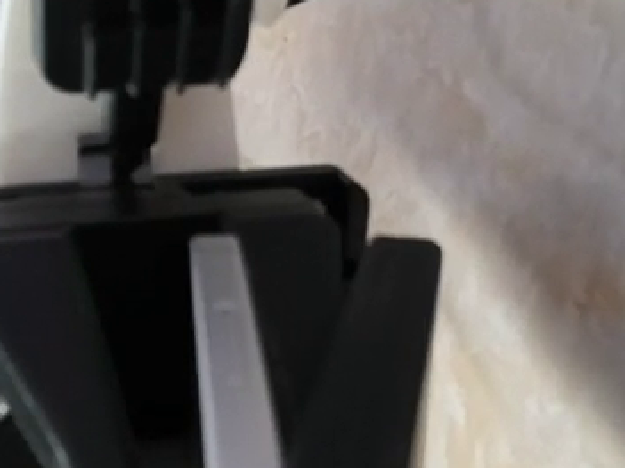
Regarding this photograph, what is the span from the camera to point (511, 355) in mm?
235

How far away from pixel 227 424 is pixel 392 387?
0.070ft

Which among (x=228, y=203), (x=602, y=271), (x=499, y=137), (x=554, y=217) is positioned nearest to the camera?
(x=228, y=203)

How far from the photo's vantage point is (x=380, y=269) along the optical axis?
0.421 feet

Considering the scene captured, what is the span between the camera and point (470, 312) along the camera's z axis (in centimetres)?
25.7

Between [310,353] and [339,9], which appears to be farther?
[339,9]

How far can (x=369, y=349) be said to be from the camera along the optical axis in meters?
0.106

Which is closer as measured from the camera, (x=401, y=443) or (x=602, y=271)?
(x=401, y=443)

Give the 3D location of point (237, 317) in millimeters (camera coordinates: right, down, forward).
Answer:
(-11, 12, 128)

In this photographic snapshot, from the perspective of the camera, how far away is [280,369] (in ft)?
0.435

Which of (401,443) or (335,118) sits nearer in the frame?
(401,443)

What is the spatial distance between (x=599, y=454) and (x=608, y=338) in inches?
1.03

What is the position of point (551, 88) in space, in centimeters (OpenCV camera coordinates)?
(6.3, -3.9, 23.6)

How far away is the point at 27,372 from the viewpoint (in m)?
0.125

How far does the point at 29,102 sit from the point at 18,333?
0.072 m

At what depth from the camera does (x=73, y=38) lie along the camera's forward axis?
0.140 metres

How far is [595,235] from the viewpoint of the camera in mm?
210

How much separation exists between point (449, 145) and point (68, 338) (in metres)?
0.178

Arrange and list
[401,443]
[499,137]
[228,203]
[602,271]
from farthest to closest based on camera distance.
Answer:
[499,137]
[602,271]
[228,203]
[401,443]

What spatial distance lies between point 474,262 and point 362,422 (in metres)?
0.174

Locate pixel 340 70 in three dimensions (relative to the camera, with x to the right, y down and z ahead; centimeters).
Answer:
(1.2, -6.9, 38.2)

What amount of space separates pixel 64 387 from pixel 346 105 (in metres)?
0.262

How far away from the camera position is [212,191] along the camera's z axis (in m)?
0.180
